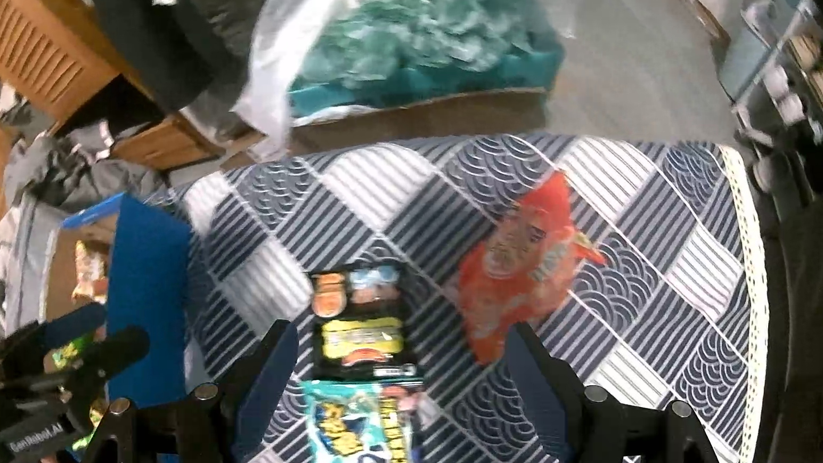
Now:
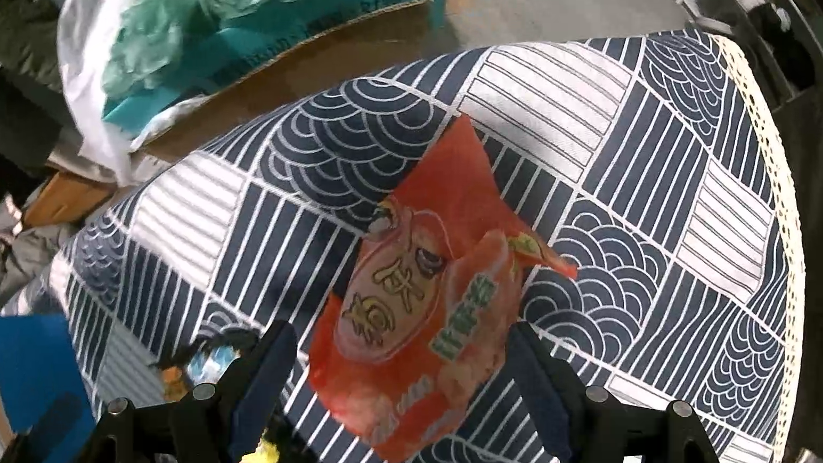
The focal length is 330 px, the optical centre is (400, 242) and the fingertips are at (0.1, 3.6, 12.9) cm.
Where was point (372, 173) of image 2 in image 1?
[507, 189]
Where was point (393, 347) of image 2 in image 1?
[509, 272]
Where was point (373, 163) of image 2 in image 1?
[509, 183]
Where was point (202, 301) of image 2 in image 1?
[369, 237]
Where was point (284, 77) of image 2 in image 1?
[428, 113]
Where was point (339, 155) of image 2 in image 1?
[491, 173]
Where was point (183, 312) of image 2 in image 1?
[348, 241]
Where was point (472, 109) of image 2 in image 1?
[565, 168]
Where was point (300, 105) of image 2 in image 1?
[473, 140]
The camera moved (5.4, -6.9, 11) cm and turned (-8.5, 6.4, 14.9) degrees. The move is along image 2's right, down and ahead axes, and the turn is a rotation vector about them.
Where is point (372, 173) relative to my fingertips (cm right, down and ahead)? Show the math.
Match in image 1: (507, 189)
Lens distortion: too large to triangulate
Depth by eye ≈ 15.1 cm
Right of the camera = (x - centre x) · depth / focal length = (372 - 400) · 15.1 / 330 = -1.3 cm
Down from the camera = (y - centre y) · depth / focal length = (173 - 242) · 15.1 / 330 = -3.2 cm
From the fingertips = (right, down, depth) - fingertips = (-1.3, -3.2, 15.1) - (0.1, 3.6, 12.9) = (-1.4, -6.8, 2.2) cm
Is that point where the fingertips would close? no
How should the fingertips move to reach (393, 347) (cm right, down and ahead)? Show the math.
Match in image 1: (509, 272)
Lens distortion: small
With the camera's turn undone = (509, 272) rotated by (8.5, -6.4, -14.9) degrees = (468, 200)
Shift in y = 200 - 347 = -147 px
Pixels from centre = 200 - 242 = -42 px
Depth = (focal length · move down - pixels from centre · move ahead) / shift = (330 · (-6.9) - (-42) · 11) / (-147) = (-2277 - (-462)) / (-147) = -1815 / (-147) = 12.3 cm
Right of the camera ≈ -0.3 cm
Down from the camera ≈ 4.1 cm
From the fingertips = (right, down, depth) - fingertips = (-0.3, 4.1, 12.3) - (0.1, 3.6, 12.9) = (-0.4, 0.5, -0.6) cm
Is that point where the fingertips would close? yes
